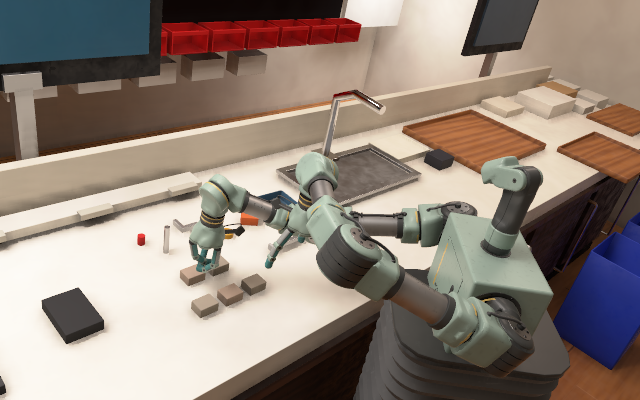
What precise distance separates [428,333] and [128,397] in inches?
26.36

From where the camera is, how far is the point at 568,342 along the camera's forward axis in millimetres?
2984

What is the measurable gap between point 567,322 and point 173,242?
2.280 m

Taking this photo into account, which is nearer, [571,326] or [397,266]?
[397,266]

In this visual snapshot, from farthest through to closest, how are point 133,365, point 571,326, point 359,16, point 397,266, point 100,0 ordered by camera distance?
1. point 359,16
2. point 571,326
3. point 100,0
4. point 133,365
5. point 397,266

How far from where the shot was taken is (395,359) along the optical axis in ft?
4.080

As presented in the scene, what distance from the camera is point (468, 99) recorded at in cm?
323.3

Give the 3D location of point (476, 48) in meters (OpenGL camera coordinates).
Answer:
(0.918, 0.889, -3.199)

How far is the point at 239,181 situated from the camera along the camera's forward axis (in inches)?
79.52

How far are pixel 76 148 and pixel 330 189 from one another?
3202 millimetres

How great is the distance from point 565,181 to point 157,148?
1.864 metres

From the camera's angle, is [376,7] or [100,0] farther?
[376,7]

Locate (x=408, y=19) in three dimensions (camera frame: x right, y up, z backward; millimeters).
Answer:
(847, 1728, -5222)

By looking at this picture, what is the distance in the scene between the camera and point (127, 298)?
4.612 feet

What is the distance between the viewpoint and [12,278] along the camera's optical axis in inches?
54.78

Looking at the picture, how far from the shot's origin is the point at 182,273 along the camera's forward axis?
1.489 meters

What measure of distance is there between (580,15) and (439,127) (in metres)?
2.115

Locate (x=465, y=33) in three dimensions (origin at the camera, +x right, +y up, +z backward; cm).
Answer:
(129.1, 147.7, -484.0)

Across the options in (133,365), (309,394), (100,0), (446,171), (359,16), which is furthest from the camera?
(359,16)

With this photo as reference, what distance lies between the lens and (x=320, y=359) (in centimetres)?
148.9

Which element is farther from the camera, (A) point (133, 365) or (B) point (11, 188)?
(B) point (11, 188)

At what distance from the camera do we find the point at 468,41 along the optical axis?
3.110m

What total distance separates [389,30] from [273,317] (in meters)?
4.510
